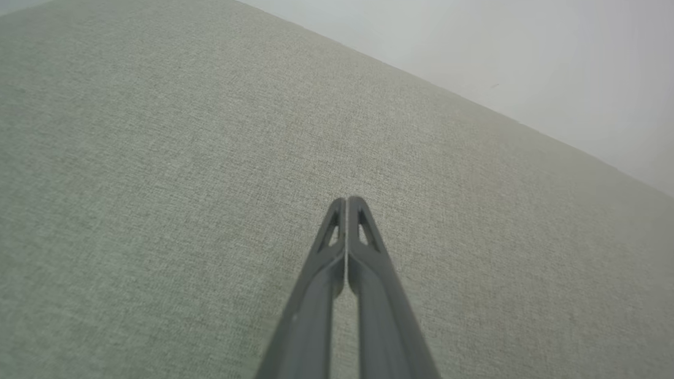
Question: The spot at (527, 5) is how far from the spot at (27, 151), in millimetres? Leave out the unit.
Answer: 658

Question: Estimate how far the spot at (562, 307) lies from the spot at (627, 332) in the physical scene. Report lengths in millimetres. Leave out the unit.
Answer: 62

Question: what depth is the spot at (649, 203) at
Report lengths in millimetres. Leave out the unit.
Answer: 384

